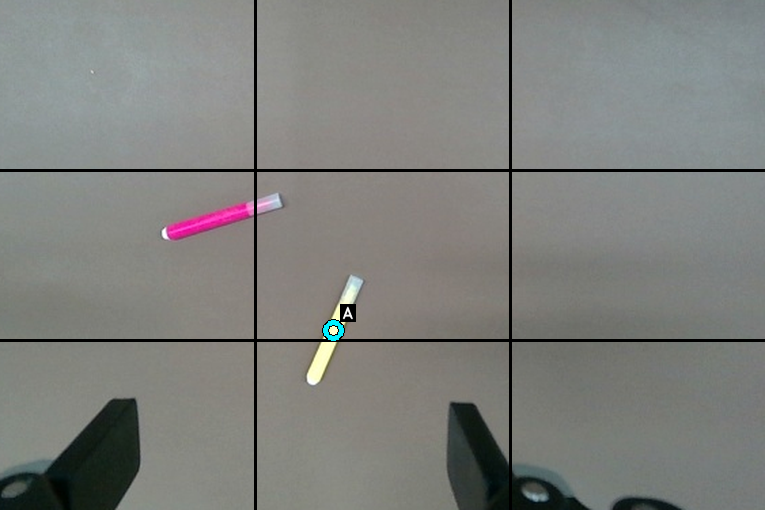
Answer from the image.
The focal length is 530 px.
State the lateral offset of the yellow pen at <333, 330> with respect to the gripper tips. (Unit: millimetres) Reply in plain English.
With respect to the gripper tips, the lateral displacement of the yellow pen at <333, 330> is 15 mm right.
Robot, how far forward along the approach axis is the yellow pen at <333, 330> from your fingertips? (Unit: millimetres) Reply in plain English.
Counting only the direction the gripper points, the yellow pen at <333, 330> is ahead of the jaw tips by 409 mm.
